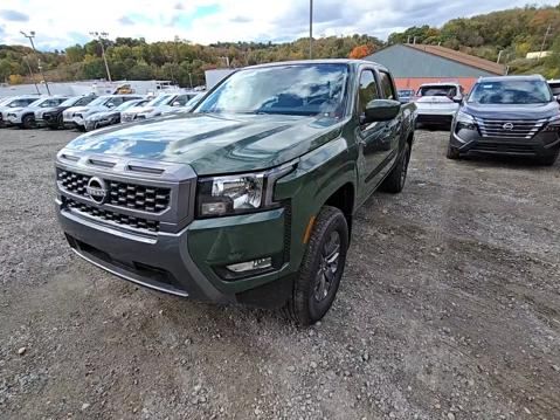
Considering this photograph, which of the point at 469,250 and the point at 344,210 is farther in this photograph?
the point at 469,250

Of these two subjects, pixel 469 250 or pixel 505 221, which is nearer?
pixel 469 250

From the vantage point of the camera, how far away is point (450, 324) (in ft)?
8.30

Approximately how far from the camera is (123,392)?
6.49 ft

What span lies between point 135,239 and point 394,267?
92.9 inches

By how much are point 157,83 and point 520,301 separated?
62.4 metres

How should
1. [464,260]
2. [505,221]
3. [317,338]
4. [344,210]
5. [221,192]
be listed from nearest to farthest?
[221,192] < [317,338] < [344,210] < [464,260] < [505,221]

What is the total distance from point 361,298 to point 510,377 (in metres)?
1.04

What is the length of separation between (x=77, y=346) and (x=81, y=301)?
1.88 feet

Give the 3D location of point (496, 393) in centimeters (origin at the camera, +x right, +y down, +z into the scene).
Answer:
(118, 101, 197)

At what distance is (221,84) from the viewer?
377 centimetres

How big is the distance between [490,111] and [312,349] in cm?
612

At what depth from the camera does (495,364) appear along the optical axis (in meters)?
2.18

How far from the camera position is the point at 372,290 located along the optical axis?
2934mm

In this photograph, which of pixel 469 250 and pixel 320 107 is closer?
pixel 320 107

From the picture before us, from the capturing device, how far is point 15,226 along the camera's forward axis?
4346 millimetres

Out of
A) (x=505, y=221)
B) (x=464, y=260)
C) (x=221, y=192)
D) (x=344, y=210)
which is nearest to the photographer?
(x=221, y=192)

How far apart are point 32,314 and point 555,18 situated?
10391 cm

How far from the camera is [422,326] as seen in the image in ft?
8.21

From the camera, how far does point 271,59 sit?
76.7 m

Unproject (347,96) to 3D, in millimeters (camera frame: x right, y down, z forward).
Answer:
(548, -921, 2893)

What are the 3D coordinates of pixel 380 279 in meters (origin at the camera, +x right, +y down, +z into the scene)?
(0.87, 0.60, 3.11)

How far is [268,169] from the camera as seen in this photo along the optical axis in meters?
1.82
